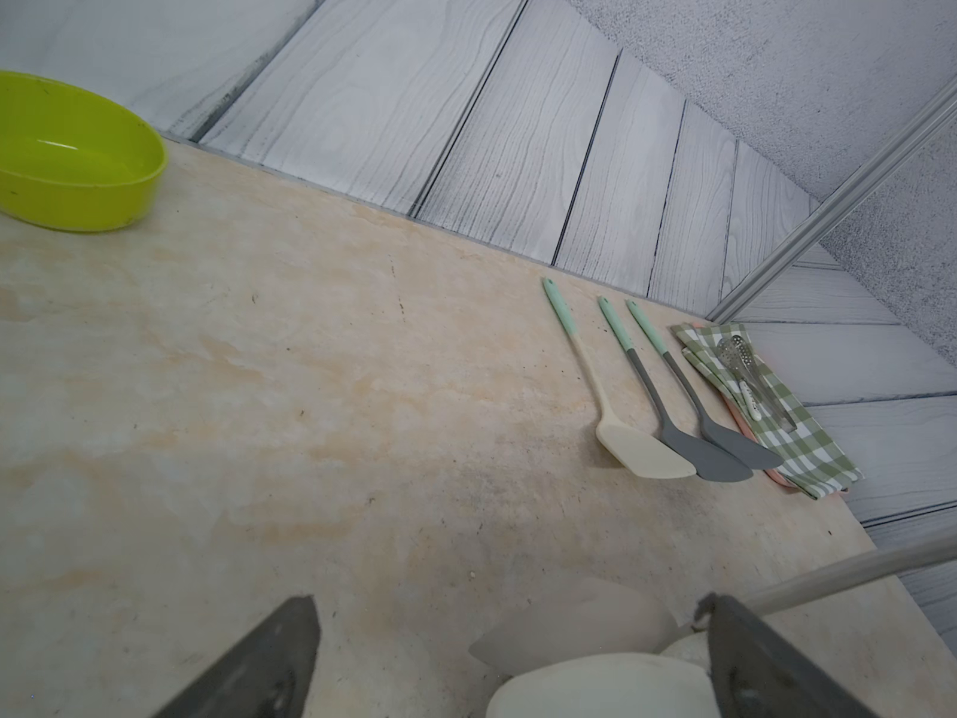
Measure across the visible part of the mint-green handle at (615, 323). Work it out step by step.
True size ≈ 9.0 cm
Opposite edges: (600, 296), (629, 349)
Size in pixels = √((629 − 600)² + (349 − 296)²) = 60 px
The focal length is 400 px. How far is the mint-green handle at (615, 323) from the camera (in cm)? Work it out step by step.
Depth = focal length × true size / size in pixels = 400 × 9.0 / 60 = 60.0 cm
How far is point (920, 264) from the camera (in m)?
0.624
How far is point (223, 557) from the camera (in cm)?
21.2
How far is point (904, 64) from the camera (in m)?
0.558
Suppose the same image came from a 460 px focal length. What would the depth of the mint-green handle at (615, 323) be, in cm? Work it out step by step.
Depth = focal length × true size / size in pixels = 460 × 9.0 / 60 = 69.0 cm
